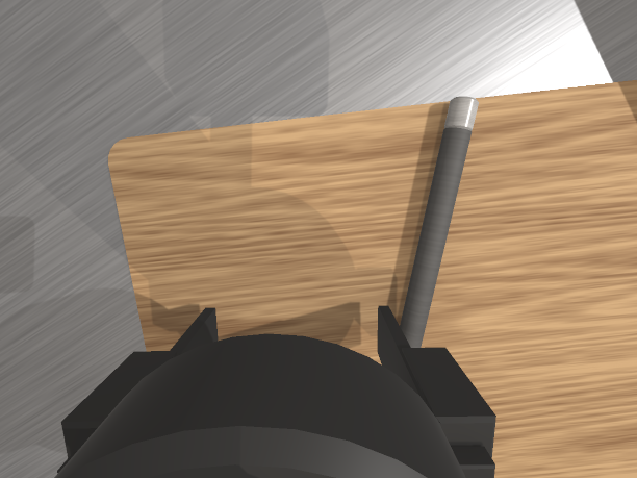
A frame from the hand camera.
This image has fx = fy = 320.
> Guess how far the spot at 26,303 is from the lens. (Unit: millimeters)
158 millimeters
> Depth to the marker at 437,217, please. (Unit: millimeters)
139 millimeters
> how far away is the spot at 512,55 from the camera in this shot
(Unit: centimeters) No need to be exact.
14 centimeters
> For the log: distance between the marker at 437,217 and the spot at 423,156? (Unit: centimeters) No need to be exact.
3 centimeters
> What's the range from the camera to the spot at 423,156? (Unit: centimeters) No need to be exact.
15 centimeters
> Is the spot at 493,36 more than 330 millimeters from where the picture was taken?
No
